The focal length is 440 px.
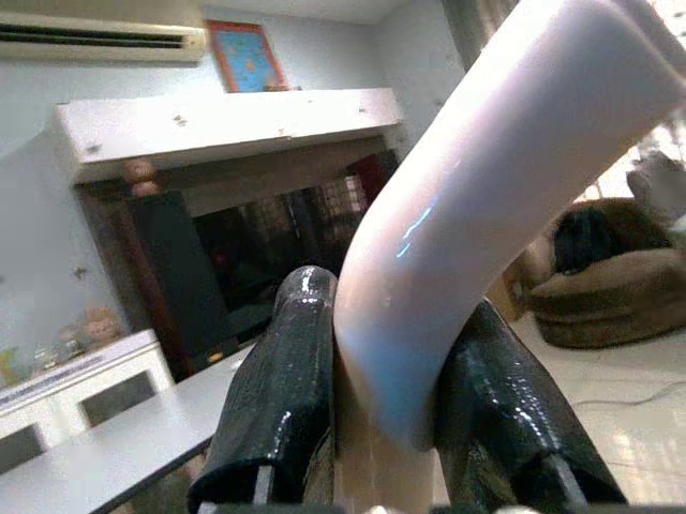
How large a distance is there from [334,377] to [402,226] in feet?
0.090

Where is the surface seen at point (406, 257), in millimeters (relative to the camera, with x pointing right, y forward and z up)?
(9, 63, -1)

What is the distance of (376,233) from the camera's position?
0.219 feet

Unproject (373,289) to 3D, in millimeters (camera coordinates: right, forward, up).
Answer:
(4, 66, -5)

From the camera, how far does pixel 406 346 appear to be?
6.5 cm

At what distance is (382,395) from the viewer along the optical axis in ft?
0.225

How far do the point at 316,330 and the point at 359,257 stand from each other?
0.53 inches

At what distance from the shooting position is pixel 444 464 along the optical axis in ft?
0.231

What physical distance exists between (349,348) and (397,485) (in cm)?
2.8

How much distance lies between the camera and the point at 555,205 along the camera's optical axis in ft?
0.209

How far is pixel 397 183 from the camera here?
67 millimetres

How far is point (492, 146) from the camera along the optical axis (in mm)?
61

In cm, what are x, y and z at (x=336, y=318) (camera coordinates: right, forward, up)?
(-0.2, 7.3, -1.1)

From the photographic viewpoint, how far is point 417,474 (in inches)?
3.03

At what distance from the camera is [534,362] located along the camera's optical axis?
73 mm

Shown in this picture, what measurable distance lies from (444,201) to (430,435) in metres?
0.040
